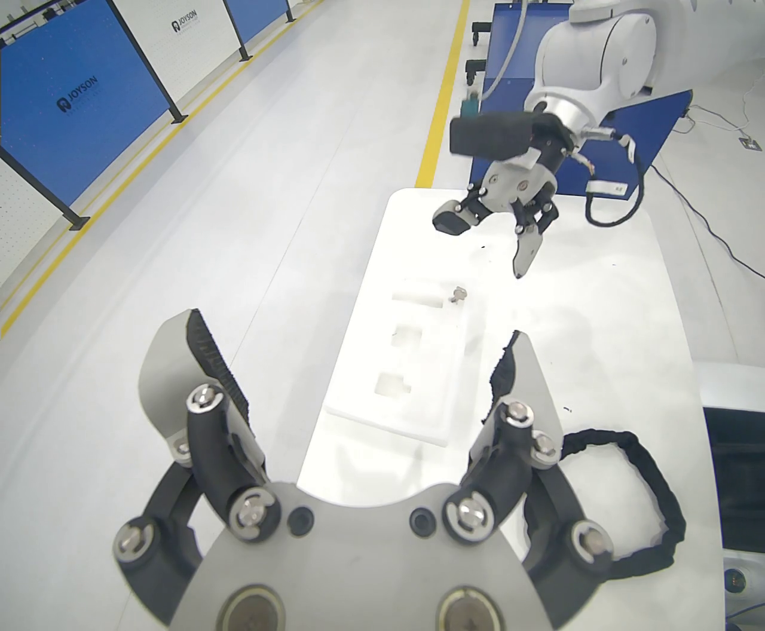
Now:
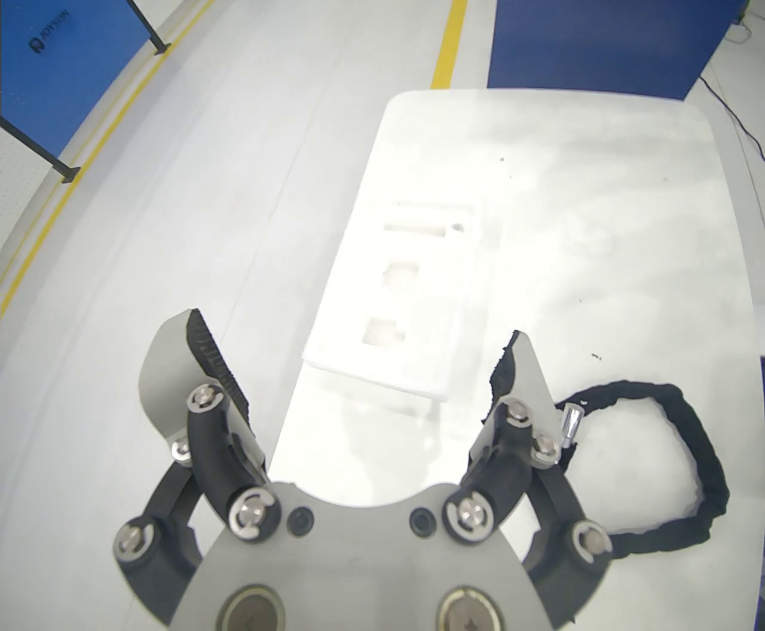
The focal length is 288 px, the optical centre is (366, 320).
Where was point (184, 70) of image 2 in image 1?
[202, 138]
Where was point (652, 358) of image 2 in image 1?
[613, 410]
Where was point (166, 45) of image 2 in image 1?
[183, 116]
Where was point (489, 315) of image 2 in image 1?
[480, 373]
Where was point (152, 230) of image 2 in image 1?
[159, 279]
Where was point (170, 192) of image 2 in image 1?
[180, 245]
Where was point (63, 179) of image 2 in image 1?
[71, 227]
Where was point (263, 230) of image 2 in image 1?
[268, 285]
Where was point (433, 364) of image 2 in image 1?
[436, 414]
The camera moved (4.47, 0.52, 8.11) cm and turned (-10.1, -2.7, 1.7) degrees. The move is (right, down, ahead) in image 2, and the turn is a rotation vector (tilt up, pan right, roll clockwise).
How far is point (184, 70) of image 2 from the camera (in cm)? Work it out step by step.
Same point in image 1: (202, 138)
Lens distortion: too large to triangulate
Depth ≈ 207.6 cm
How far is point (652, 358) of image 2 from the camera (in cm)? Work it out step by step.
Same point in image 1: (613, 410)
Lens distortion: too large to triangulate
Depth ≈ 33.9 cm
